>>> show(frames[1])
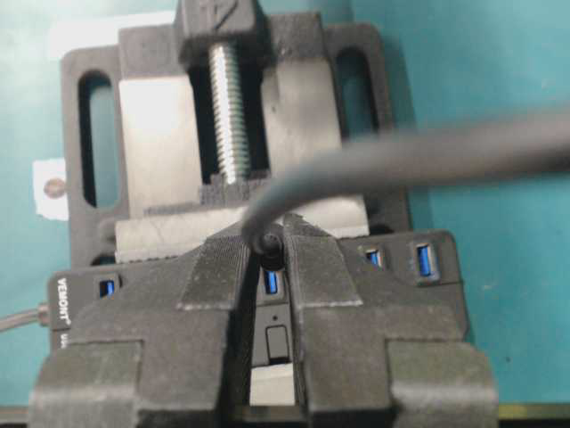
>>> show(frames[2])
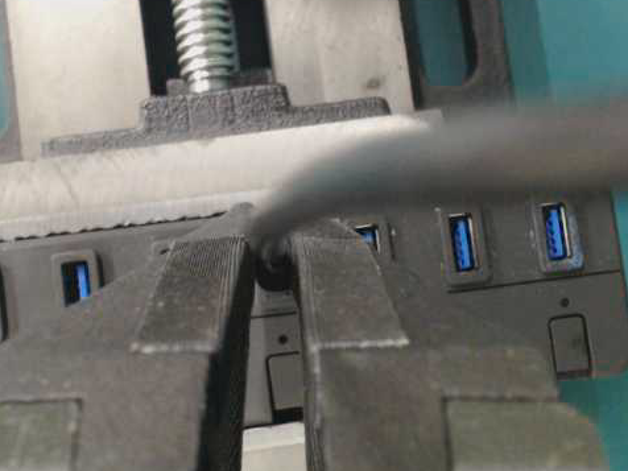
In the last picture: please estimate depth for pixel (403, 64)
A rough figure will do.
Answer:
about 0.21 m
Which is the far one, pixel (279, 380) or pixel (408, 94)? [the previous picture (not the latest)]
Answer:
pixel (408, 94)
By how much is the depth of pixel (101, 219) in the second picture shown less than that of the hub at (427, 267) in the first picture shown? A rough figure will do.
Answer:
0.05 m
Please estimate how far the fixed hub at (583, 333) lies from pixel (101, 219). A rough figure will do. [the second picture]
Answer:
about 0.11 m
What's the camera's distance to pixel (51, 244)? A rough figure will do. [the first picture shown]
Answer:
about 0.28 m
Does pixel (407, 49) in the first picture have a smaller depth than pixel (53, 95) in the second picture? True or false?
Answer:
false
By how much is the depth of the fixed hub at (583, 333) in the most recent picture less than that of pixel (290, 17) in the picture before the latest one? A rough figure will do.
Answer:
0.09 m
